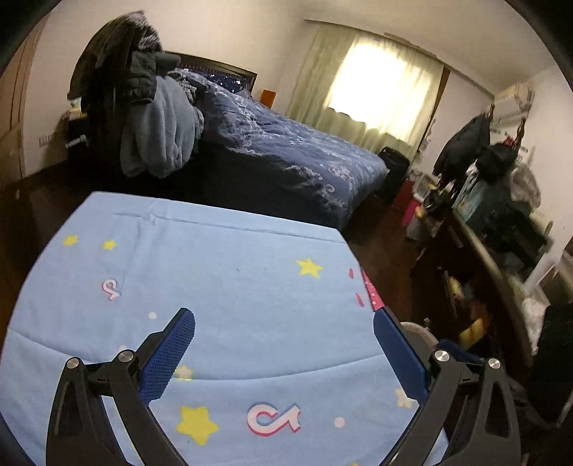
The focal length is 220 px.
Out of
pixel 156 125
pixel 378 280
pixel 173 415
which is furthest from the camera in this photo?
pixel 378 280

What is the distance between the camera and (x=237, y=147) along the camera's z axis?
0.746 meters

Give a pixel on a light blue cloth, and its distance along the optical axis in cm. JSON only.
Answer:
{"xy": [222, 265], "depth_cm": 30.8}

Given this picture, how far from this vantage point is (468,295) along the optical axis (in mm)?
791

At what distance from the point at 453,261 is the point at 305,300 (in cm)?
105.5

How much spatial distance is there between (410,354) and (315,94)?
3.618 m

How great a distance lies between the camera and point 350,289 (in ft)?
1.173

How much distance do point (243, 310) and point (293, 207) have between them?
0.508m

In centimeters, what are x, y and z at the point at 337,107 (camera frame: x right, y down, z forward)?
(81.3, -206.4, 272.9)

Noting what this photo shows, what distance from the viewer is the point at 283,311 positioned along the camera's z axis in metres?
0.279

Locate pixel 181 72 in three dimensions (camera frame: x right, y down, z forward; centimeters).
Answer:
(-42.9, -73.3, 63.6)

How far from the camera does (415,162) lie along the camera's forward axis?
2495 mm

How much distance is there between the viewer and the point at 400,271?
1.488 metres

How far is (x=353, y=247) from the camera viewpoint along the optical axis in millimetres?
1520

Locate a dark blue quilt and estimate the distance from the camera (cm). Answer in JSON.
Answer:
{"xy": [287, 143], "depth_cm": 82.0}

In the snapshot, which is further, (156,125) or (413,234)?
(413,234)

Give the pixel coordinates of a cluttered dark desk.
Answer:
(484, 244)

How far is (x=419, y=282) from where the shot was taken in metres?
1.233

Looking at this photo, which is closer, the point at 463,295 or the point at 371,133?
the point at 463,295

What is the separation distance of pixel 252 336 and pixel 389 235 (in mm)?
2070
